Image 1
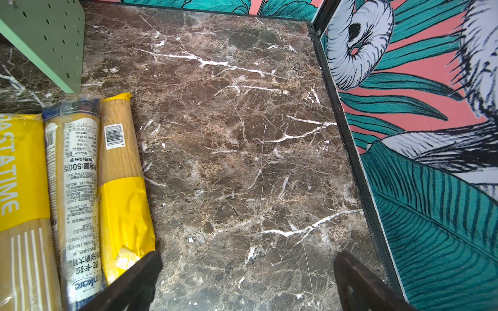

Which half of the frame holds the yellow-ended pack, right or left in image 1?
left
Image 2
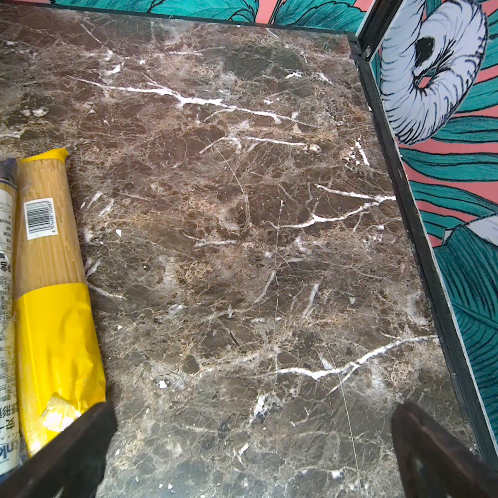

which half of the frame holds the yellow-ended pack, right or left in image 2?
left
